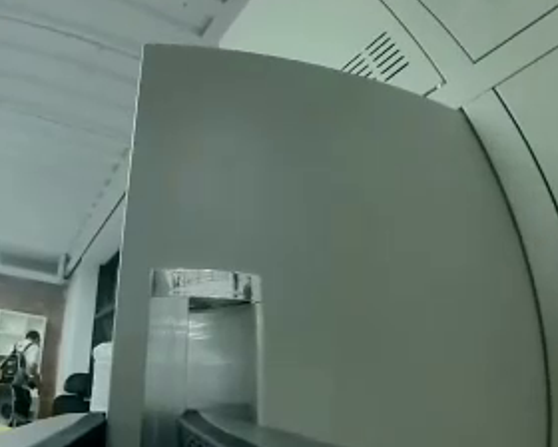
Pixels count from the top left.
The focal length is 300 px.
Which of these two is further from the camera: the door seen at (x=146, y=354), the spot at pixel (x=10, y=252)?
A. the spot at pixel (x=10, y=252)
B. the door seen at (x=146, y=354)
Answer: A. the spot at pixel (x=10, y=252)
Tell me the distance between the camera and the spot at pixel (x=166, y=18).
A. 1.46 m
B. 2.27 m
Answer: A. 1.46 m
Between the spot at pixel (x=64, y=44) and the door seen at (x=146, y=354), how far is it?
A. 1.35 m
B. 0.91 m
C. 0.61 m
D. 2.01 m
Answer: D. 2.01 m
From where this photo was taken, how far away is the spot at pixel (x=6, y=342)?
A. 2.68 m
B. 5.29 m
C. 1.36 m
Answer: A. 2.68 m
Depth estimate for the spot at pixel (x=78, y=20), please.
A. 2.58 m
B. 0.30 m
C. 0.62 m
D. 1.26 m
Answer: D. 1.26 m
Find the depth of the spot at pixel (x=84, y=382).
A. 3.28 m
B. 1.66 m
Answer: B. 1.66 m
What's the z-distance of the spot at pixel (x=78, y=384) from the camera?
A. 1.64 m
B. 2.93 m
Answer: A. 1.64 m
